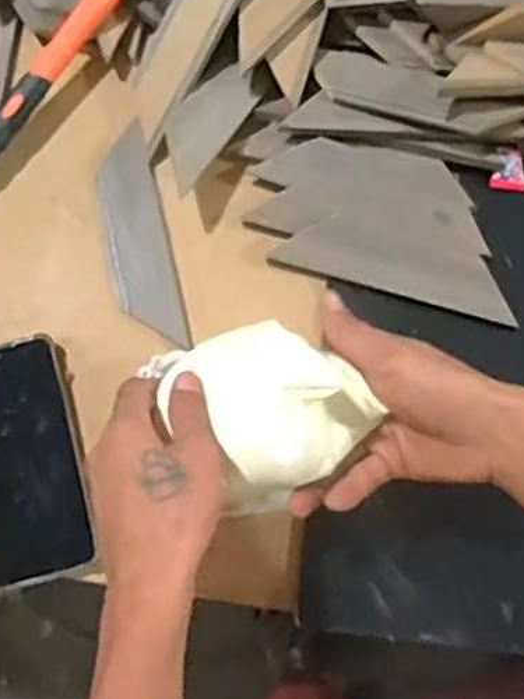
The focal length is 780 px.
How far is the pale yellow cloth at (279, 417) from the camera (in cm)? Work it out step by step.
Edges: (213, 336), (325, 479)
Physical size ~ 10.3 cm
Size in the image = sqrt((325 - 213)**2 + (479 - 336)**2) = 182 px
Distance = focal length * physical size / size in the image = 780 * 10.3 / 182 = 44.1 cm
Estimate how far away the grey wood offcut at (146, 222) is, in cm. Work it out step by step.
Edges: (132, 120), (185, 349)
Physical size ~ 17.7 cm
Size in the image = sqrt((185 - 132)**2 + (349 - 120)**2) = 235 px
Distance = focal length * physical size / size in the image = 780 * 17.7 / 235 = 58.7 cm
